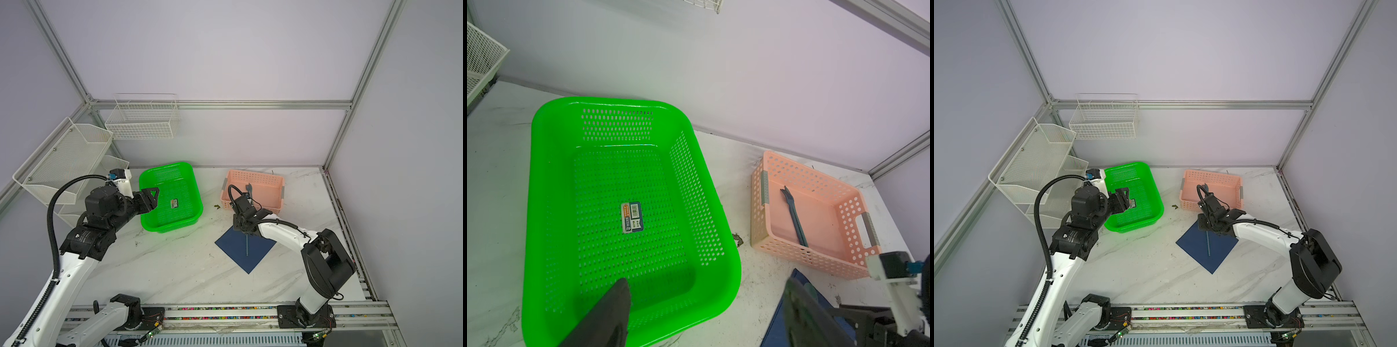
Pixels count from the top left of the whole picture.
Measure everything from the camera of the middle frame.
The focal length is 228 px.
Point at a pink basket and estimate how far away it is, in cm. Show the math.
Position in the image: (811, 261)
Edge pixels: (750, 195), (880, 245)
Size in pixels = sqrt((880 - 750)^2 + (245 - 195)^2) = 139 px
Physical size ≈ 30.6 cm
Depth = focal length * physical size / size in pixels = 228 * 30.6 / 139 = 50.2 cm
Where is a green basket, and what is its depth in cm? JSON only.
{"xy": [704, 175], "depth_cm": 41.2}
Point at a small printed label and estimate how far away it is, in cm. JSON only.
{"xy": [632, 217], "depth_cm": 41.5}
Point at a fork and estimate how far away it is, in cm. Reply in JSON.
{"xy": [794, 212], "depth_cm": 57.2}
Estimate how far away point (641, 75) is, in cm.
52.0
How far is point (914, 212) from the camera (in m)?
0.73
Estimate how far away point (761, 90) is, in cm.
56.8
